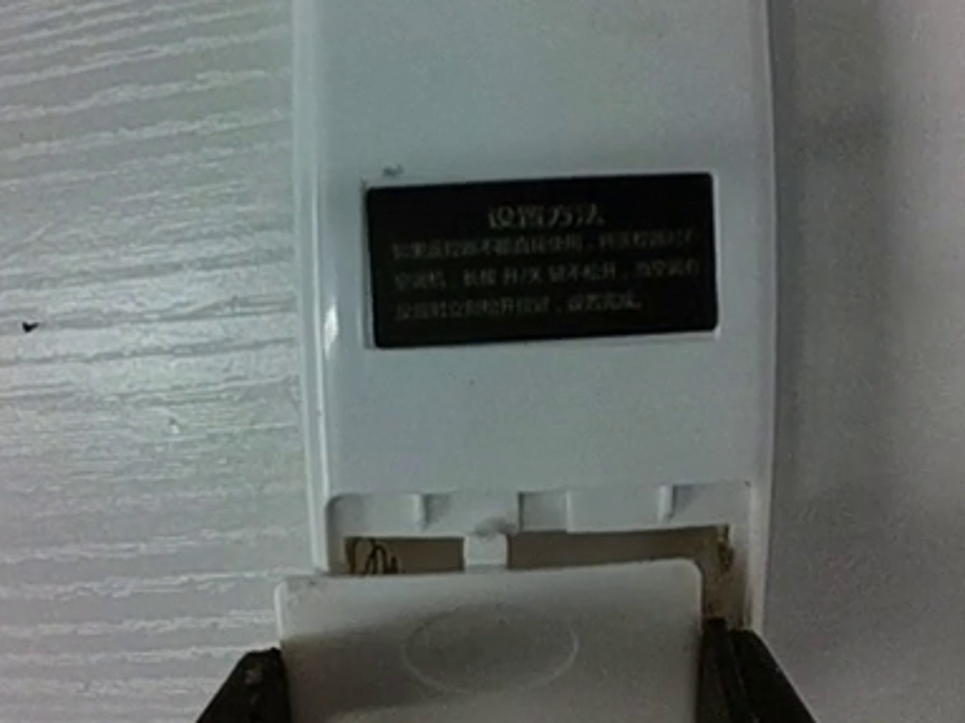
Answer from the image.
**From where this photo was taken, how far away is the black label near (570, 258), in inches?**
3.6 inches or so.

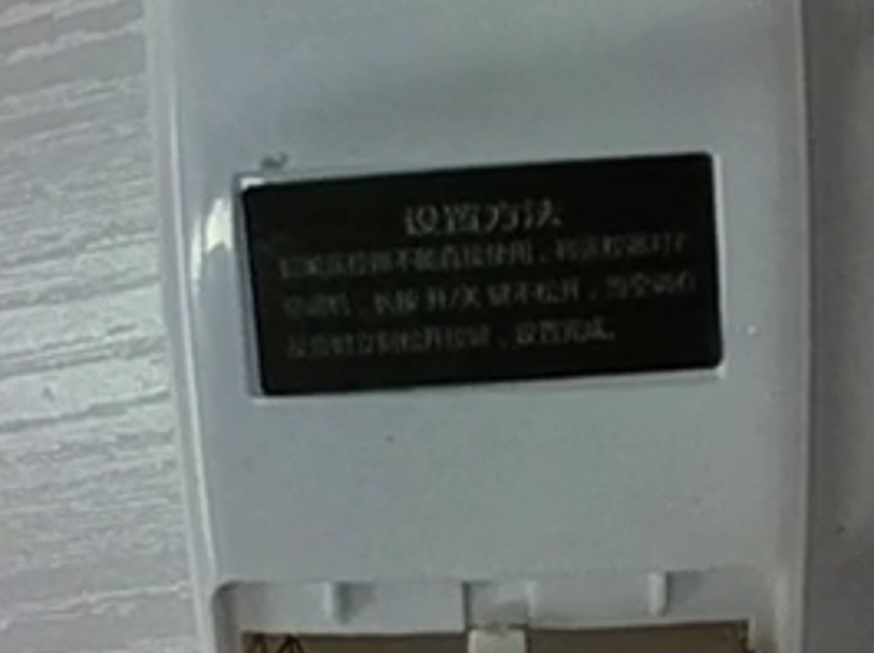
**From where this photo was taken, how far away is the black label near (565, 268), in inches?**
3.5 inches or so.

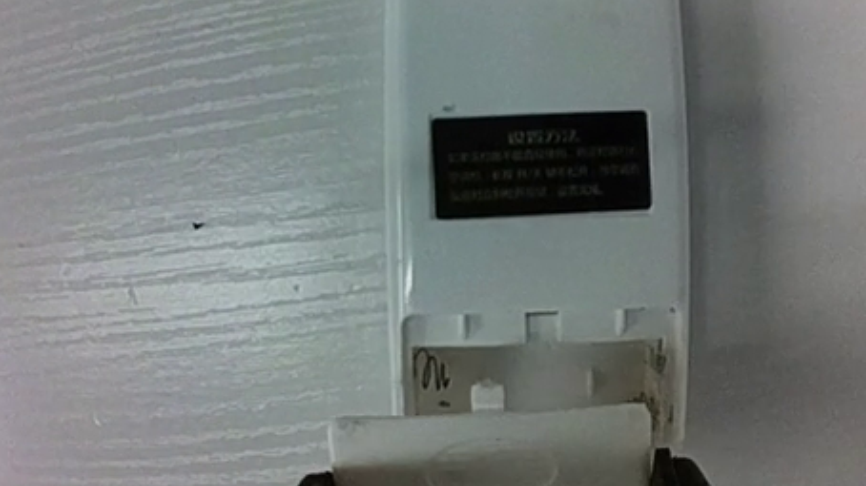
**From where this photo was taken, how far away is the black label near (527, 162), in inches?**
4.3 inches or so.

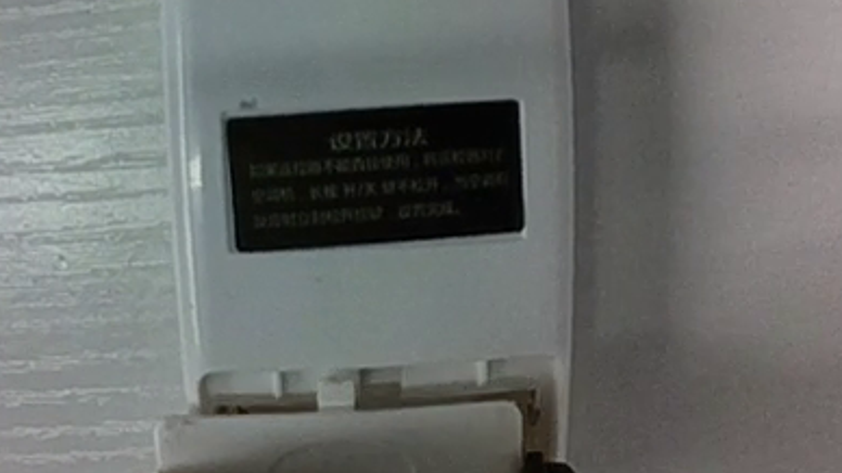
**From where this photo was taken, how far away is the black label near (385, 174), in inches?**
3.6 inches or so.

